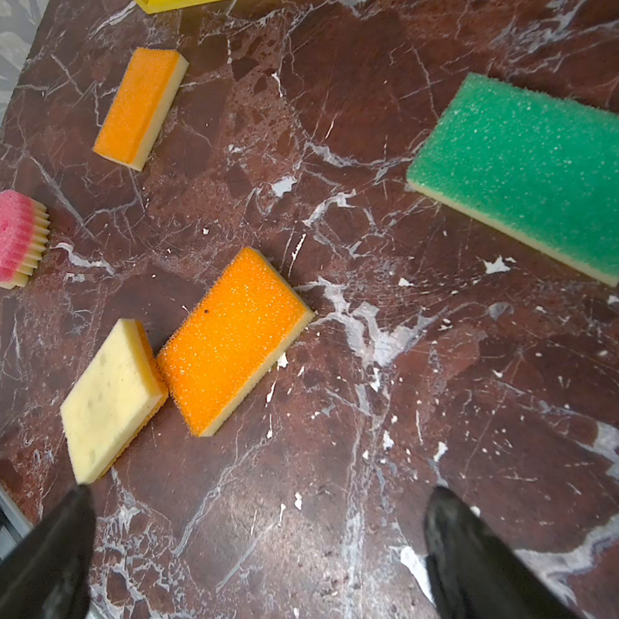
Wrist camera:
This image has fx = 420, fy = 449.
**gripper aperture needed for the orange sponge at pixel column 251, row 316 in centimetres? Round it.**
7 centimeters

**In the real world, how long is the orange sponge at pixel column 251, row 316 in centimetres? Round it.**
11 centimeters

**Depth comparison between the pink smiley sponge at pixel column 15, row 223 and the orange sponge at pixel column 251, row 316: which is farther?**
The pink smiley sponge

